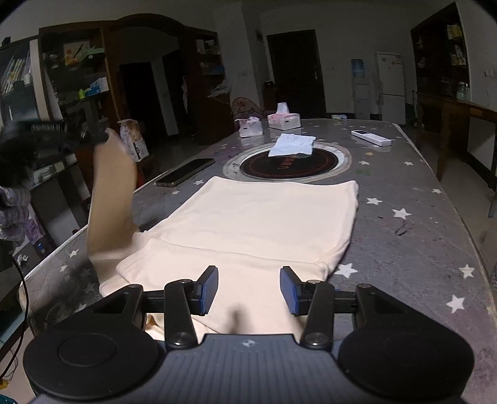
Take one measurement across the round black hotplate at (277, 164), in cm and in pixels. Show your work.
True span ~ 23.3 cm
Edge pixels: (240, 167), (338, 161)
Span in the image = sqrt((338 - 240)**2 + (167 - 161)**2) = 98 px
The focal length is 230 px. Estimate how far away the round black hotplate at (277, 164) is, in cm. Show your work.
Depth = focal length * true span / span in the image = 230 * 23.3 / 98 = 54.7 cm
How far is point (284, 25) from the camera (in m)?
3.535
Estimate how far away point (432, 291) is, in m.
0.168
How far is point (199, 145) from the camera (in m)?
3.895
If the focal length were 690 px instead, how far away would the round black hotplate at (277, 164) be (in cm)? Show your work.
Depth = focal length * true span / span in the image = 690 * 23.3 / 98 = 164.1 cm
